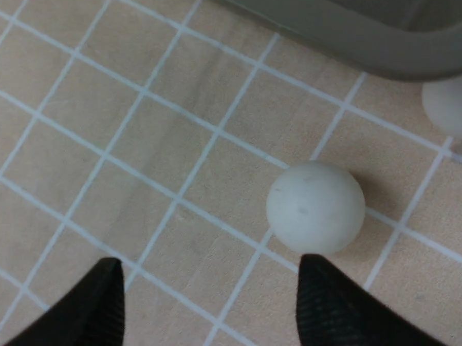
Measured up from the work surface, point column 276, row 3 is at 0.09 m.
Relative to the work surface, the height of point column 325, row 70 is 0.00 m.
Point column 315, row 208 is 0.04 m above the work surface.
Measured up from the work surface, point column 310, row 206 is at 0.04 m.
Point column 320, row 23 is 0.09 m above the work surface.
